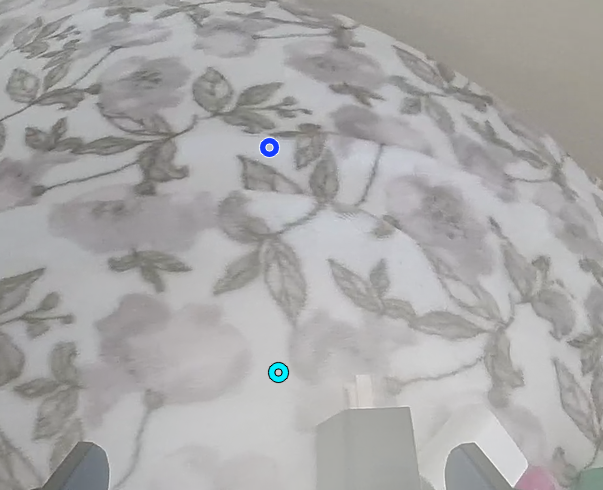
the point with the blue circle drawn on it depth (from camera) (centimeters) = 22.7
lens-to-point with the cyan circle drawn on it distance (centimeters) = 16.3
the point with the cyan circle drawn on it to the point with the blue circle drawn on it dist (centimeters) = 12.8
